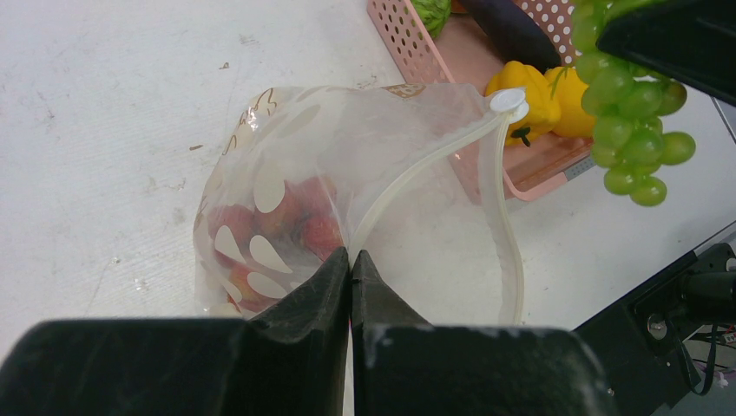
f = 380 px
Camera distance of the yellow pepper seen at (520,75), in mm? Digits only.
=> 403
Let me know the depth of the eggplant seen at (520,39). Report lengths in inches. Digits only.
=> 17.0
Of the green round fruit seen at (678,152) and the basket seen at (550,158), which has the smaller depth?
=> green round fruit
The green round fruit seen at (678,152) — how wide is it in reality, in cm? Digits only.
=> 1.5
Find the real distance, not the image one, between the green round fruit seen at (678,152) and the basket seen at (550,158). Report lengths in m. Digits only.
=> 0.290
